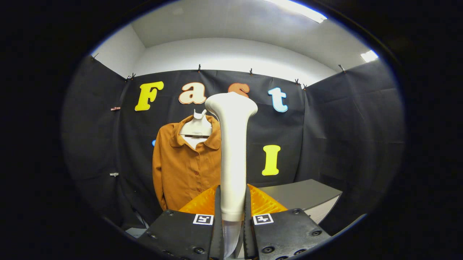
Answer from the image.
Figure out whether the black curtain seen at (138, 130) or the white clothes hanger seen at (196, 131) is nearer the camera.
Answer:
The white clothes hanger is nearer the lens.
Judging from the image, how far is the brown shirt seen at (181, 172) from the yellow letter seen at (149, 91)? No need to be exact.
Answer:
Around 37 in, point to point.
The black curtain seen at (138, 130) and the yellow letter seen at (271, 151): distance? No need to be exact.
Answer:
Best guess: 47 in.
